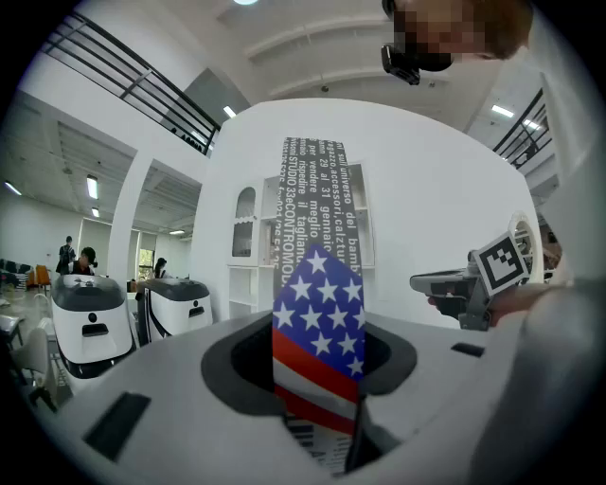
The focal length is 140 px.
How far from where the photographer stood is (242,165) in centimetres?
142.5

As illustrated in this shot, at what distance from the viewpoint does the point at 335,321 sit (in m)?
0.06

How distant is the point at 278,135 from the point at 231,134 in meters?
1.00

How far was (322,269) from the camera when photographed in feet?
0.23

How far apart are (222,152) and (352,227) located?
233.2 centimetres

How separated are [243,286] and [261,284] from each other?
282mm

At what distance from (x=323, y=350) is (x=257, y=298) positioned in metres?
0.90

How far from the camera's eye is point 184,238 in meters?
4.46

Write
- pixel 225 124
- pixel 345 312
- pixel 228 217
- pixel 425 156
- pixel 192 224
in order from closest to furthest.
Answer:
pixel 345 312
pixel 425 156
pixel 228 217
pixel 225 124
pixel 192 224

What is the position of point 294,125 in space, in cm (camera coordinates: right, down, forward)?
(-10.0, -121.8, 126.3)

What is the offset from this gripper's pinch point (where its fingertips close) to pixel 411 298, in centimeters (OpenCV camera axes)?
(64.9, 30.4, 61.3)

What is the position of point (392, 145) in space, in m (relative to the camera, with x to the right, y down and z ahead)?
(0.669, -0.728, 0.865)

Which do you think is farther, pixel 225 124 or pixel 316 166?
pixel 225 124

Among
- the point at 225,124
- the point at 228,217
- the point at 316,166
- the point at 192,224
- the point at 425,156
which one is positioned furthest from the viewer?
the point at 192,224

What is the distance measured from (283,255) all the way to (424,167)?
4.003ft

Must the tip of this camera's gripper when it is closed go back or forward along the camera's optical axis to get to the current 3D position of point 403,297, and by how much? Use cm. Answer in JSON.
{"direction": "forward", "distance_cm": 63.2}

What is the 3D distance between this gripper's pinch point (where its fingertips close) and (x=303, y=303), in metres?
0.05

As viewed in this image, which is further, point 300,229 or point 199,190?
point 199,190

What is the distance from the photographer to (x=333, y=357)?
57 millimetres

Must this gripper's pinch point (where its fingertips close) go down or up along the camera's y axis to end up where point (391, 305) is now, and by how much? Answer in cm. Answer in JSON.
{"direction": "down", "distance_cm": 34.8}

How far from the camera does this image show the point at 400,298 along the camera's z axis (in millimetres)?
749

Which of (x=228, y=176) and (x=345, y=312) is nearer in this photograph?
(x=345, y=312)

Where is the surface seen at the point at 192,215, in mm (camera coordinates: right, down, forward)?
(-2783, -633, 3002)

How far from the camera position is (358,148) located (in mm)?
968

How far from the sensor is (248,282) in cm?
115.0

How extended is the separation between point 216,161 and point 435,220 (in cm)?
248.3

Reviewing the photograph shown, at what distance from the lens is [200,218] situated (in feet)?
5.20
